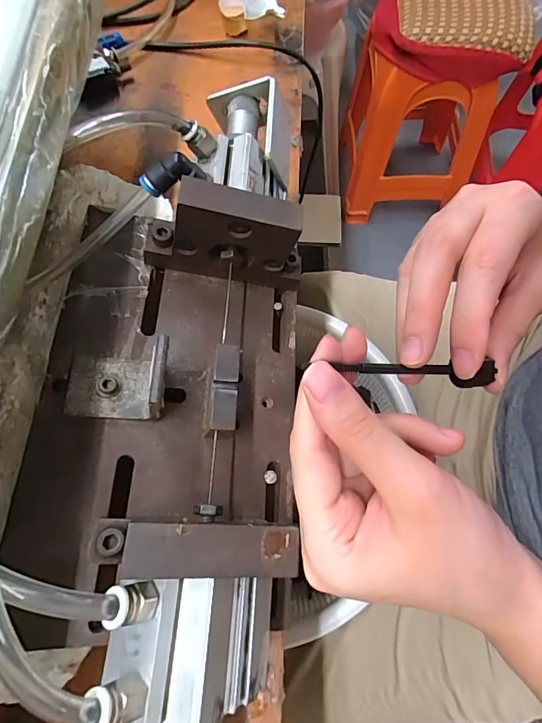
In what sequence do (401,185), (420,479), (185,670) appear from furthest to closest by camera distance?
(401,185) > (185,670) > (420,479)

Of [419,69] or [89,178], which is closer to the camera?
[89,178]

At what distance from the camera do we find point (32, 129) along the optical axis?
0.202 m

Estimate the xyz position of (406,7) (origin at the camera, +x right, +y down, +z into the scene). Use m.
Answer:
(0.266, -0.696, 0.758)

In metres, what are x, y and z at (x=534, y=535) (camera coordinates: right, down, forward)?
(0.209, 0.137, 0.319)

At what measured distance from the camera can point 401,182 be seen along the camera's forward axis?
1.049m

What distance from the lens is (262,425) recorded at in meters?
0.268

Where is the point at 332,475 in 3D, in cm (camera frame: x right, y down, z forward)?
(2.3, 4.2, 15.4)

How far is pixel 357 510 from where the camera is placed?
0.154 m

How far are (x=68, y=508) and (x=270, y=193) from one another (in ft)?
0.727

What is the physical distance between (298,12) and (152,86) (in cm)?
19.9

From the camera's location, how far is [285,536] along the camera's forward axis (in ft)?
0.598

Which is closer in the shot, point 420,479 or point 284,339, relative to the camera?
point 420,479

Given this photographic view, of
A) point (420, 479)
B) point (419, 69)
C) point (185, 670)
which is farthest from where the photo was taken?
point (419, 69)

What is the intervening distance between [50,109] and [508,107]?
4.346ft

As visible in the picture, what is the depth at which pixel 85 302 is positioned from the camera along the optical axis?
263 millimetres

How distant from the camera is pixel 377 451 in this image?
0.471 feet

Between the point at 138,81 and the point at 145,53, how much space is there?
39 mm

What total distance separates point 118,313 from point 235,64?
0.319 metres

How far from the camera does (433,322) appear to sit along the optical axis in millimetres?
160

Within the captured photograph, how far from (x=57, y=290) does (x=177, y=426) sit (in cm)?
11.8

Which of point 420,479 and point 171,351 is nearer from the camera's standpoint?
point 420,479

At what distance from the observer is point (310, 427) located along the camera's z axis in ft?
0.516
